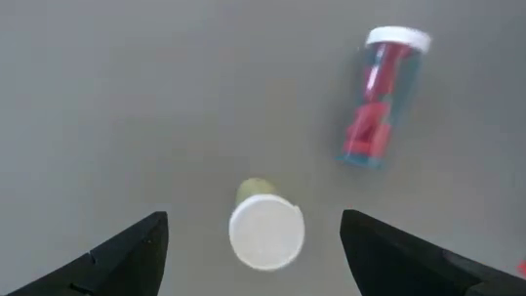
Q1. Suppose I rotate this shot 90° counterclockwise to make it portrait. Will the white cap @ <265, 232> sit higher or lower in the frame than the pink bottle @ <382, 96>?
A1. lower

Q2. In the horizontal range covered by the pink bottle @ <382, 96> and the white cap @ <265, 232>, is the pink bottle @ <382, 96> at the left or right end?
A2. right

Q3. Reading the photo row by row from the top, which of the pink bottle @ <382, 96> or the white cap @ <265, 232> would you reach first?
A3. the pink bottle

